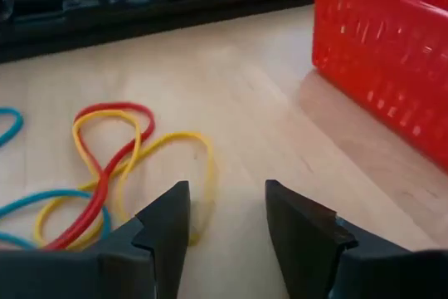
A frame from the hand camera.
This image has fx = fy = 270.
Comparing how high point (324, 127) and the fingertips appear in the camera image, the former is higher.
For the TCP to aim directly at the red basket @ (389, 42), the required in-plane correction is 8 centimeters to the right and 6 centimeters up.
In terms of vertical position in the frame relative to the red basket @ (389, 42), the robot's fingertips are further down.
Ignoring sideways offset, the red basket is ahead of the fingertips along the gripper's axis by 4 centimeters.
